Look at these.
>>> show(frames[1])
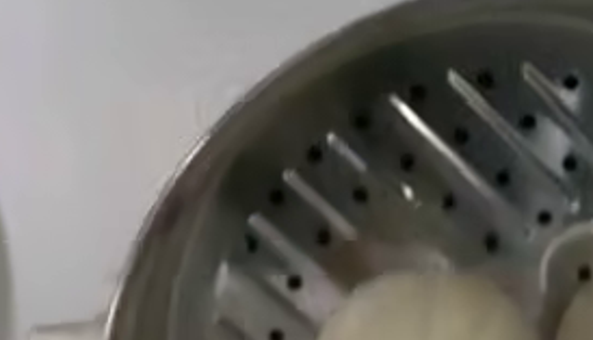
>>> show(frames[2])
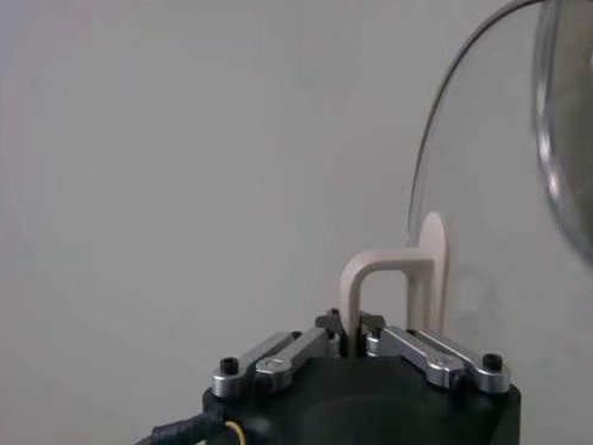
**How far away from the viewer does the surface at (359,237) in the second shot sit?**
The surface at (359,237) in the second shot sits about 21.6 inches away.

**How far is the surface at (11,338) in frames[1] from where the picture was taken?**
That's 18.3 inches.

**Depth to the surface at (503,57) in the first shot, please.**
Its depth is about 11.1 inches.

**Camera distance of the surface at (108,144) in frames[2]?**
Estimated at 24.6 inches.

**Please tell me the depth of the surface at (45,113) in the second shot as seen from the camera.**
Looks like 25.4 inches.

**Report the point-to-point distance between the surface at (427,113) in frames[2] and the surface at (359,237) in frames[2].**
Around 7.4 inches.

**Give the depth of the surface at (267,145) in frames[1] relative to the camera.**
Approximately 11.4 inches.

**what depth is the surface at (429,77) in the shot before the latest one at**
Somewhere near 11.2 inches.

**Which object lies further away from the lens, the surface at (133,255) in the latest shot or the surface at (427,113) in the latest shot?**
The surface at (133,255) in the latest shot lies farther out.

